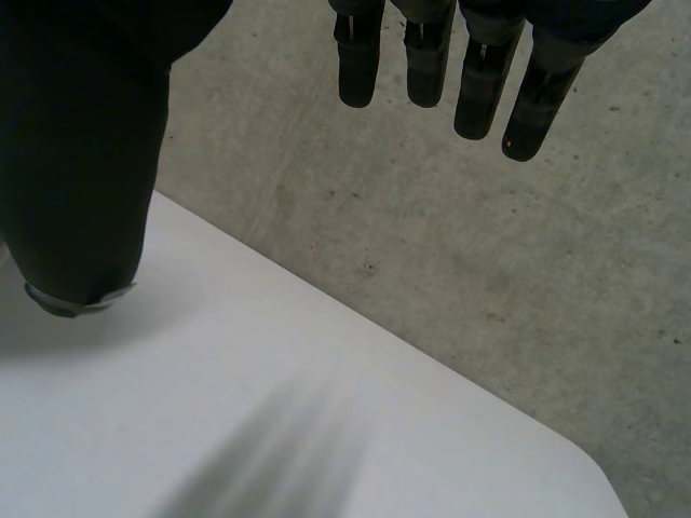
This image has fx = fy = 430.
measured distance the spot at [522, 204] to the spot at [189, 292] (inches): 18.7
lens-to-spot at [522, 204] distance (inches): 24.6
the spot at [159, 205]/the spot at [608, 264] farther from lens: spot at [159, 205]
nearer to lens (the spot at [298, 335] / the spot at [346, 120]): spot at [298, 335]
depth of the spot at [32, 493] (inches): 8.6
measured depth of the spot at [189, 292] (inches): 19.0
point-to-point distance the spot at [298, 335]–the spot at [159, 205] (inches): 14.1
